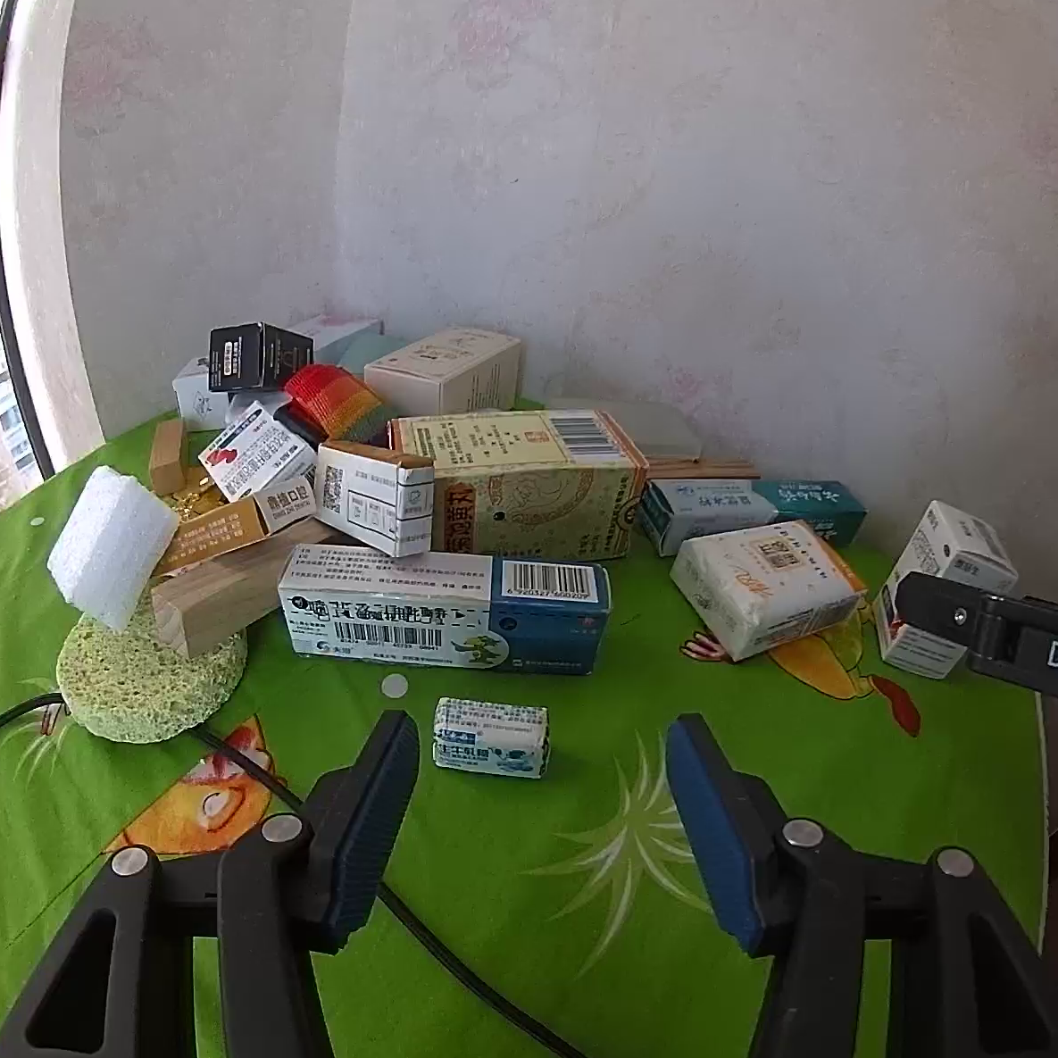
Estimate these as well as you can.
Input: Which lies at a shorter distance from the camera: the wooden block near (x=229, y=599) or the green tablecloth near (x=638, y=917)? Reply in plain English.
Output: Between the wooden block near (x=229, y=599) and the green tablecloth near (x=638, y=917), the lens is nearest to the green tablecloth.
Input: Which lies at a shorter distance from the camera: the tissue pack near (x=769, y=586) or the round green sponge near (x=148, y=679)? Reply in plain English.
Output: Between the tissue pack near (x=769, y=586) and the round green sponge near (x=148, y=679), the lens is nearest to the round green sponge.
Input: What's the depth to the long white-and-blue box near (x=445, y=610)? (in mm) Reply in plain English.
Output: From where the picture was taken, the long white-and-blue box near (x=445, y=610) is about 175 mm away.
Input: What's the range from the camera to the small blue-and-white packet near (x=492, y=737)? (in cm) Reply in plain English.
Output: Along the camera's viewing axis, the small blue-and-white packet near (x=492, y=737) is 15.3 cm out.
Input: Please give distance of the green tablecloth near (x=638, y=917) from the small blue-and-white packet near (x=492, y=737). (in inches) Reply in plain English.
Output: The real-world distance between the green tablecloth near (x=638, y=917) and the small blue-and-white packet near (x=492, y=737) is approximately 2.7 in.
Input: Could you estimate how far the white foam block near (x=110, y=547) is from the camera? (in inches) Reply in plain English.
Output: The white foam block near (x=110, y=547) has a depth from the camera of 5.6 in.
